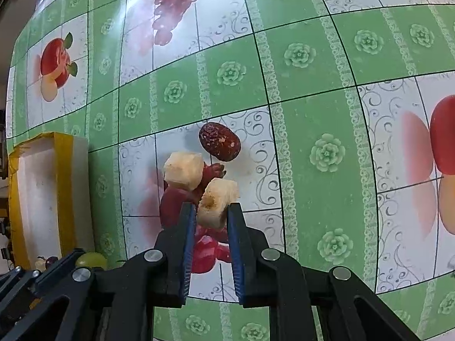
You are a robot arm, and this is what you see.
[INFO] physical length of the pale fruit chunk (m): 0.03
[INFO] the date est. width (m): 0.02
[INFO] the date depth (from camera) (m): 0.15
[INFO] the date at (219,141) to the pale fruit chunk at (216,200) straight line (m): 0.04
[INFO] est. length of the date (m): 0.03
